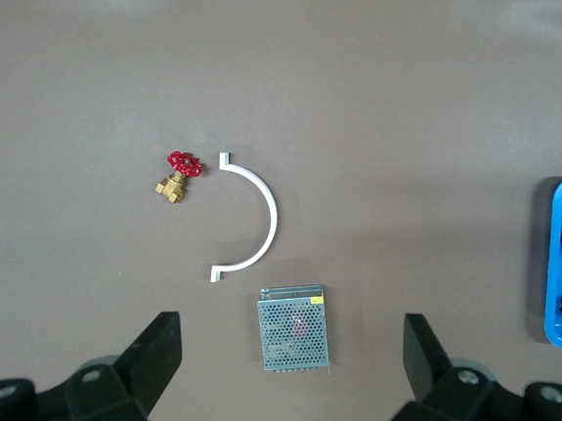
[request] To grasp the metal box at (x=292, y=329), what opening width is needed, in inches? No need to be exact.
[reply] 4 in
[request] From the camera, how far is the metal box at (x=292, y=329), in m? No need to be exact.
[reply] 0.57 m
